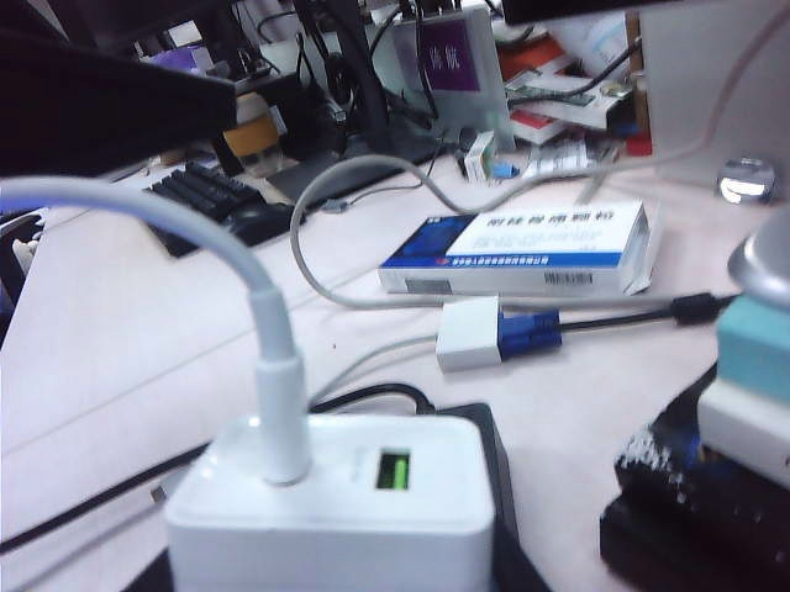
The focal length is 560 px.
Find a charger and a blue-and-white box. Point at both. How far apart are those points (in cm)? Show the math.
Charger: pixel (335, 511), depth ≈ 7.3 cm
Blue-and-white box: pixel (519, 247), depth ≈ 41.8 cm
Gap across the image ≈ 11.5 cm
Depth gap = 41.8 - 7.3 = 34.5 cm
Total distance = √(gap across the image² + depth gap²) = √(11.5² + 34.5²) = 36.4 cm
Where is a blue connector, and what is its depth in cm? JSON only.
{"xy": [530, 331], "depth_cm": 34.0}
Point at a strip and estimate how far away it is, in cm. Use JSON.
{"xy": [493, 432], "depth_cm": 25.3}
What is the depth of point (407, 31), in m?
0.749
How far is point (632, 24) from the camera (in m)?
0.557
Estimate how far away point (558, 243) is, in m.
0.405
